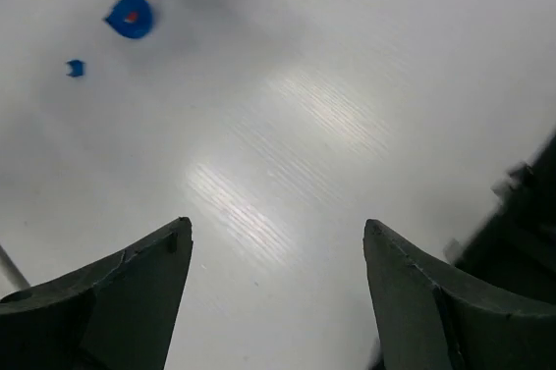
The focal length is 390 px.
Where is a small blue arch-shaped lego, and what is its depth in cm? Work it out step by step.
Pixel: (130, 19)
Edge pixels: (118, 32), (148, 2)
Size in pixels = sqrt((148 - 118)^2 + (32 - 2)^2) = 42 px
Real size ≈ 4.6 cm
Depth = focal length * real size / size in pixels = 390 * 4.6 / 42 = 42.7 cm
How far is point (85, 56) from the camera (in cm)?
43.9
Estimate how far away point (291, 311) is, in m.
0.341
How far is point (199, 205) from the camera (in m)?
0.378
